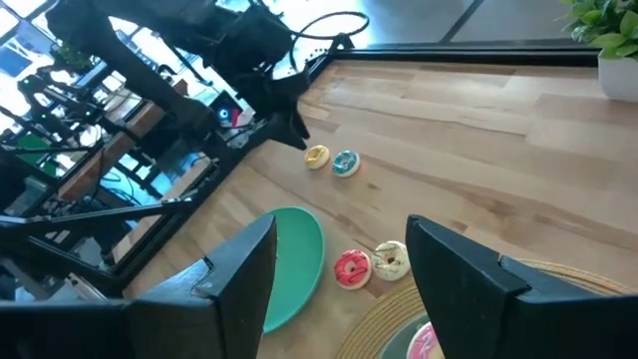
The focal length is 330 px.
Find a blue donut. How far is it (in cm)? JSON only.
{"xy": [347, 163], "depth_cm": 53.4}
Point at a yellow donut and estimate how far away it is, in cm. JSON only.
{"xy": [316, 158], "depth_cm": 58.5}
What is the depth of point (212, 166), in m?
0.76
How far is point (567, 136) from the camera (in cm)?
38.0
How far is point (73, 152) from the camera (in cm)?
163.5
